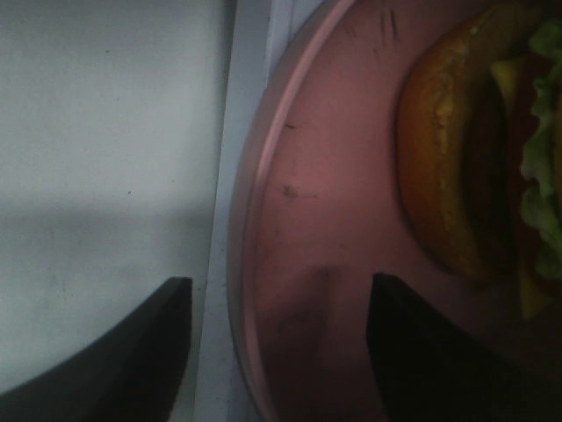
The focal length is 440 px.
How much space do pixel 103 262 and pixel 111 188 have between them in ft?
0.097

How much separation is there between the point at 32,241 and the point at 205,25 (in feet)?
0.362

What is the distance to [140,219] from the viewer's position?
7.17 inches

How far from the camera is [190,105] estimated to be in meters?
0.189

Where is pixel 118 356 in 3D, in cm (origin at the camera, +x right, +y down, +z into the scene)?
(-2.8, 2.9, 7.8)

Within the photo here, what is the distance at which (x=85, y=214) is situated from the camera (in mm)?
171

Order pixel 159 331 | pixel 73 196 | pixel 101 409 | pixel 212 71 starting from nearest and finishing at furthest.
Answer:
pixel 101 409, pixel 159 331, pixel 73 196, pixel 212 71

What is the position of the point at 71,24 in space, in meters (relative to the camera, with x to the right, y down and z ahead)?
(-0.077, -0.062, 0.162)

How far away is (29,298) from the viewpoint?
16.4cm

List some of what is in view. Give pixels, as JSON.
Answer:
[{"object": "burger", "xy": [457, 149]}, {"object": "pink plate", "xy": [325, 176]}]

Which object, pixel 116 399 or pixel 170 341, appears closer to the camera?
pixel 116 399

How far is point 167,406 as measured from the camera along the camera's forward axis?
9.8 centimetres

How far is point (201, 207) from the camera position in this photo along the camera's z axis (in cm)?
19.5

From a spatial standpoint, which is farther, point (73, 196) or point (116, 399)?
point (73, 196)

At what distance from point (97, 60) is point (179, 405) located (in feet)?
0.470

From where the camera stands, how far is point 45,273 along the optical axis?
0.166 meters

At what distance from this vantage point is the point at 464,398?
0.068 metres

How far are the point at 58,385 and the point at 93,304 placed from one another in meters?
0.115
